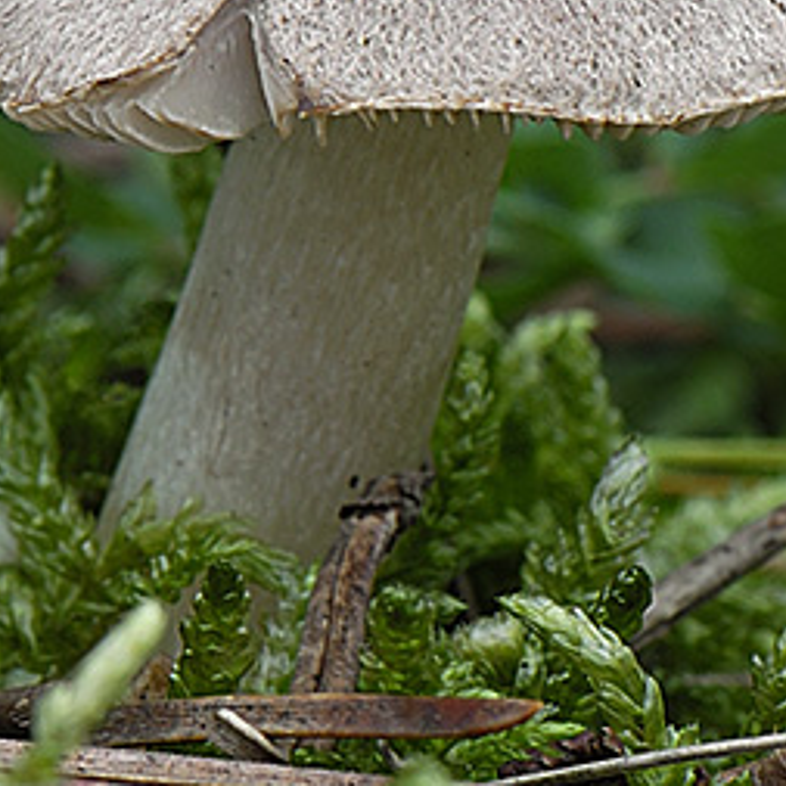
the mushroom stem at pixel (315, 324) width estimate (mm) = 13
camera range to the mushroom stem at pixel (315, 324) (mm) = 125
spatial distance the mushroom stem at pixel (315, 324) to the fallen twig at pixel (253, 712) (mm) = 18
